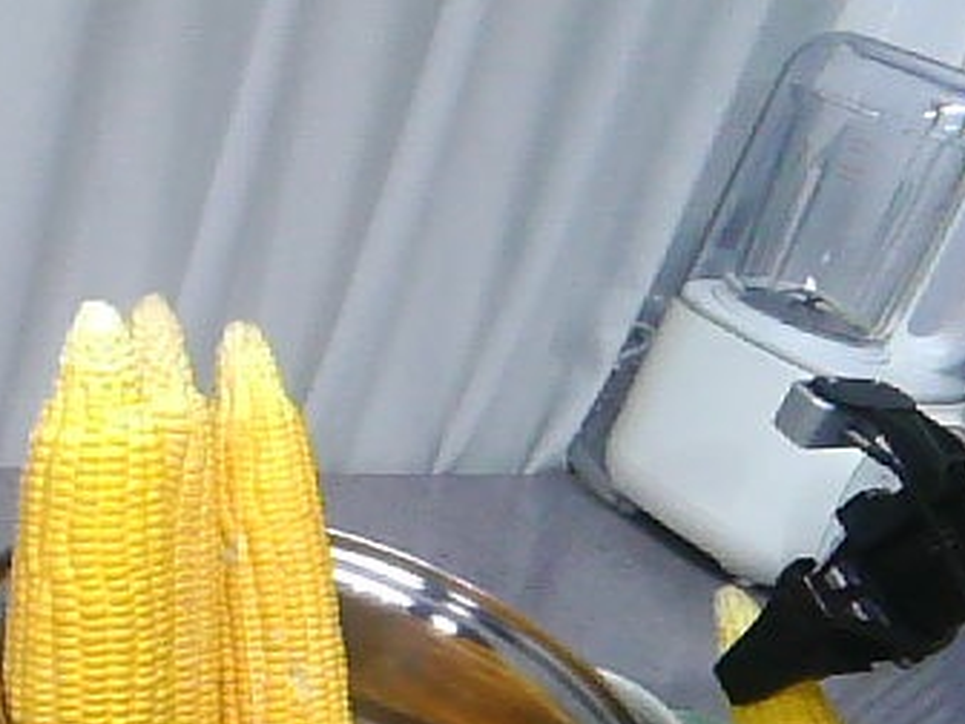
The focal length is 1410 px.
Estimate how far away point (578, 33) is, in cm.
87.5
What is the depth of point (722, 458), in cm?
96.2
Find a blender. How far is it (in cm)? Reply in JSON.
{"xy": [897, 191], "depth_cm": 95.1}
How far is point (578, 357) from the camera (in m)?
1.030
